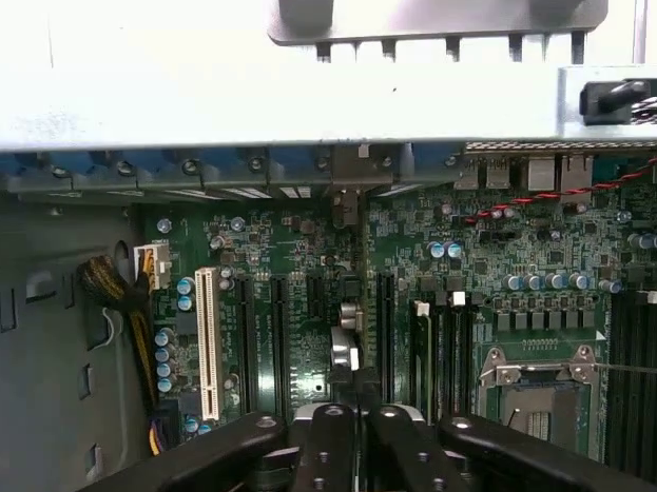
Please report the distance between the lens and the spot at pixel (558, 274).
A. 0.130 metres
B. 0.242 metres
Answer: B.
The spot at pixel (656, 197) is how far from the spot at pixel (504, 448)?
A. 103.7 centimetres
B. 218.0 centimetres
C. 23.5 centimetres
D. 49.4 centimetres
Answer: C.
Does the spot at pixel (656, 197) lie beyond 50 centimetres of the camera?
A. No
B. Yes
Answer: A.
